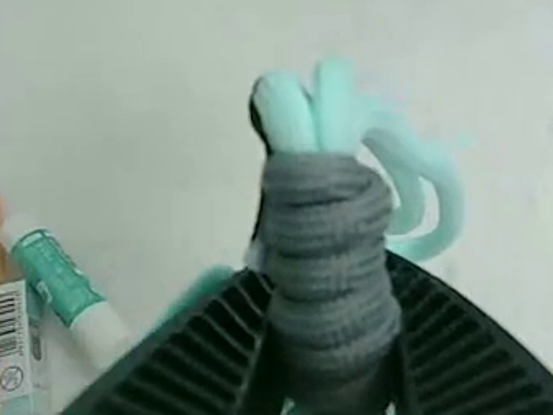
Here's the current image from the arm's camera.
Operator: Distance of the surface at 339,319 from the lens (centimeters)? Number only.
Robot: 10.8
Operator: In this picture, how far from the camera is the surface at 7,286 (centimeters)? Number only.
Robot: 35.1
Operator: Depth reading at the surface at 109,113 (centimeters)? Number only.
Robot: 38.1
